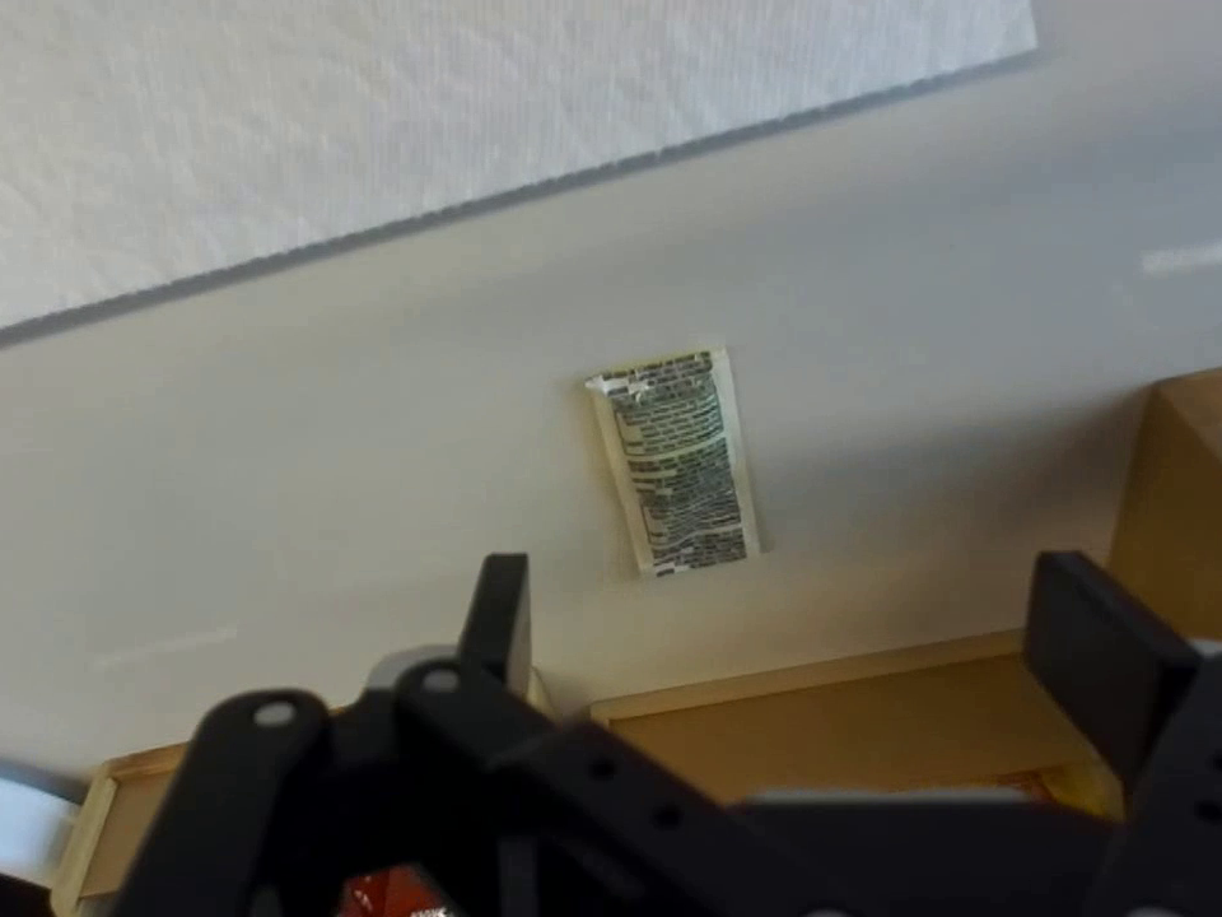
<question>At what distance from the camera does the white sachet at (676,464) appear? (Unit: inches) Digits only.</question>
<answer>10.2</answer>
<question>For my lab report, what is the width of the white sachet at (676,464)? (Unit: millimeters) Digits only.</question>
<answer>36</answer>
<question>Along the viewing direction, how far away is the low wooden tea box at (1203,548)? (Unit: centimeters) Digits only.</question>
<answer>24.3</answer>
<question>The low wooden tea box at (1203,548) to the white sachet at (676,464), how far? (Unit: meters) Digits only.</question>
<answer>0.138</answer>
